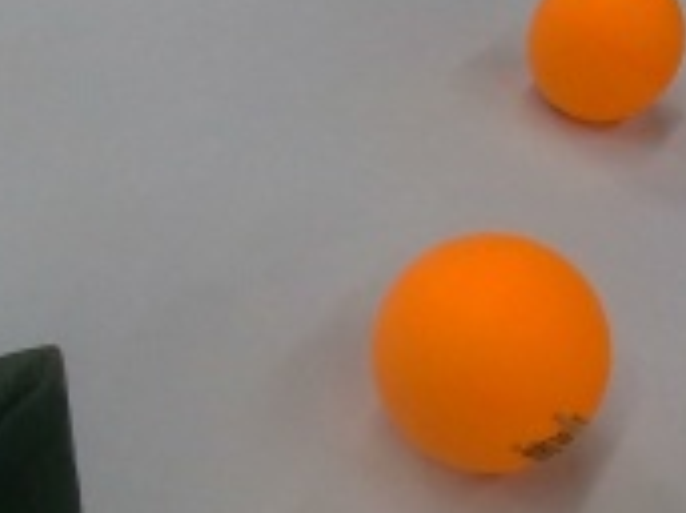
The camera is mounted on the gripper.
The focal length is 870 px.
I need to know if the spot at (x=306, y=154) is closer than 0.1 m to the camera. No.
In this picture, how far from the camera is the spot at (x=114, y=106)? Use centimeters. 22.6 cm.
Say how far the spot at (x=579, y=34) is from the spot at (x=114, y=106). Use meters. 0.117 m.
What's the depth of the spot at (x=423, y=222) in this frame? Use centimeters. 20.2 cm.
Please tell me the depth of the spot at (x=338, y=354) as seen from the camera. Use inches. 6.7 in.
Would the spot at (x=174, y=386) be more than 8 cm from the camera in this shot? Yes.
